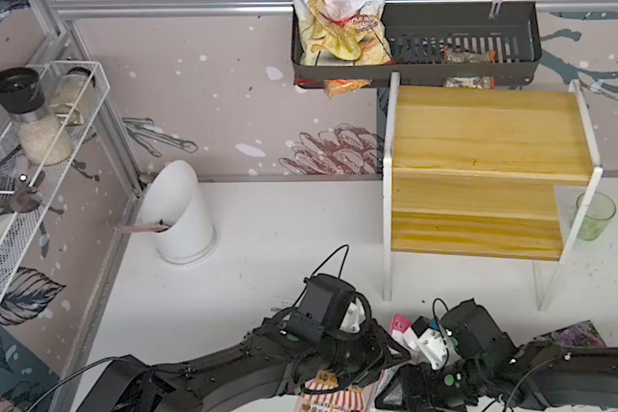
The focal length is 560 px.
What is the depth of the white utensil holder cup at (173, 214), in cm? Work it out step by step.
True span ≈ 19.1 cm
Edge pixels: (156, 167), (190, 262)
Span in the image = √((190 - 156)² + (262 - 167)²) = 101 px
Distance = focal length × true span / span in the image = 560 × 19.1 / 101 = 105.9 cm
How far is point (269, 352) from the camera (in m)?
0.637
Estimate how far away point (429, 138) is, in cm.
82.2
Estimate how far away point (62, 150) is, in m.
0.817
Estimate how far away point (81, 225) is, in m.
1.108
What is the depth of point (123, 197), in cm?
125.9
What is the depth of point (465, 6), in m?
0.958
